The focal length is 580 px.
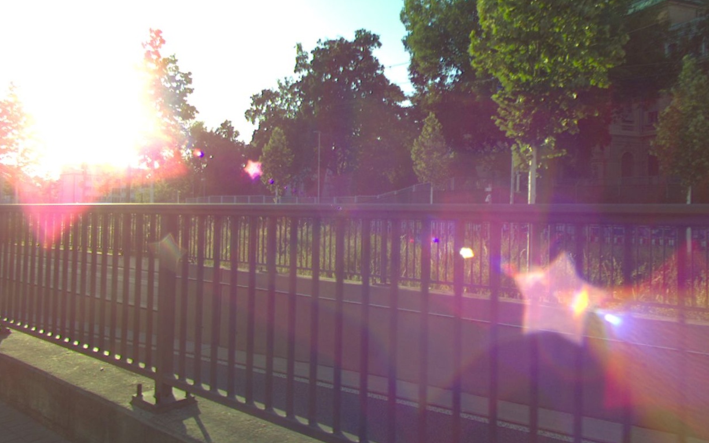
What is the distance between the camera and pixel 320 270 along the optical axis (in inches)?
432

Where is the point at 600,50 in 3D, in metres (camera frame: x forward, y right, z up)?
(8.43, 3.51, 2.39)

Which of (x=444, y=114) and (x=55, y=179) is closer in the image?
(x=444, y=114)

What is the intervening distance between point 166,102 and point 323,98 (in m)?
45.9

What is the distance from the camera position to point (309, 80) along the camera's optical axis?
62.0 metres

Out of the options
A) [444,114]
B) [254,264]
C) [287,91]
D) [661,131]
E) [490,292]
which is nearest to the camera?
[490,292]

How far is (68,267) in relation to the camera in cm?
1429

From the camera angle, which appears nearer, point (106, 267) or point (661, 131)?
point (106, 267)

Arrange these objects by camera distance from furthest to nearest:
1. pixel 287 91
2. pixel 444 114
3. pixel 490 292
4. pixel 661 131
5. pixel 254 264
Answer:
pixel 287 91
pixel 444 114
pixel 661 131
pixel 254 264
pixel 490 292

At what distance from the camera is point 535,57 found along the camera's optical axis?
8.62 metres

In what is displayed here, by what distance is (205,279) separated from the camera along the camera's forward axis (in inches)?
425

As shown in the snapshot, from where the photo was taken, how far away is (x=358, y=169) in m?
59.2

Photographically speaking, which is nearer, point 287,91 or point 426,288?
point 426,288

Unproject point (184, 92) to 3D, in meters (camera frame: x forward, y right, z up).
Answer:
(15.31, -4.62, 3.40)

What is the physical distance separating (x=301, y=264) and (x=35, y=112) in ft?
55.4

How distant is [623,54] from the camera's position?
8.31m

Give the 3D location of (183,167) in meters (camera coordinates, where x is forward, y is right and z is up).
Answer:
(38.45, -11.65, 3.54)

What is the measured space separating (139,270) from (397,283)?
20.1 feet

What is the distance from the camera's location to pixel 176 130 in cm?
1601

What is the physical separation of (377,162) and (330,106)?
7665mm

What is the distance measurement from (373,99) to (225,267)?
55.2 metres

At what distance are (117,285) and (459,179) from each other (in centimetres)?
3867

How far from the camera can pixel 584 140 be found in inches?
1889
